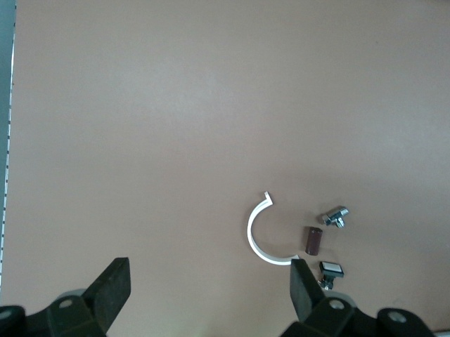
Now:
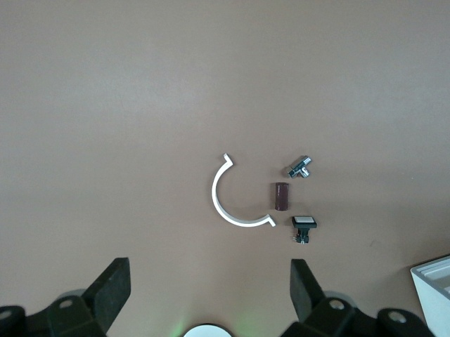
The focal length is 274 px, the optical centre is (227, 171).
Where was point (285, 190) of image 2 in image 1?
[318, 236]
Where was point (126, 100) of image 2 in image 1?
[181, 126]
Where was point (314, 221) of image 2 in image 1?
[341, 270]
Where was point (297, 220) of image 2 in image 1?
[324, 266]
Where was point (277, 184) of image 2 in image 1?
[311, 229]
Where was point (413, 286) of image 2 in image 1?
out of view
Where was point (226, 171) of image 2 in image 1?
[265, 209]
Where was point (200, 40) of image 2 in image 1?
[261, 83]
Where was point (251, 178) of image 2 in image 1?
[287, 219]
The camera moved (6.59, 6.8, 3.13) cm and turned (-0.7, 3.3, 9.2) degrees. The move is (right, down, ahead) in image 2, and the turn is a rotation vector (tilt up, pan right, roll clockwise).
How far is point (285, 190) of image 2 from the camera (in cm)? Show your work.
Same point in image 1: (318, 236)
Lens distortion: small
With the camera's turn undone = (318, 236) rotated by (0.7, -3.3, -9.2) degrees = (309, 218)
Parallax in y = 218 - 190 = 28 px
Pixels from centre = 218 - 171 = 47 px
Depth = (focal length × move down - pixels from centre × move ahead) / parallax = (274 × 6.8 - 47 × 3.13) / 28 = (1863.2 - 147.11) / 28 = 1716.09 / 28 = 61.3 cm
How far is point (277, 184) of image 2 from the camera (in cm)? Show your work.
Same point in image 1: (311, 229)
Lens distortion: small
With the camera's turn undone = (311, 229) rotated by (0.7, -3.3, -9.2) degrees = (302, 212)
Parallax in y = 212 - 184 = 28 px
Pixels from centre = 212 - 171 = 41 px
Depth = (focal length × move down - pixels from centre × move ahead) / parallax = (274 × 6.8 - 41 × 3.13) / 28 = (1863.2 - 128.33) / 28 = 1734.87 / 28 = 62.0 cm
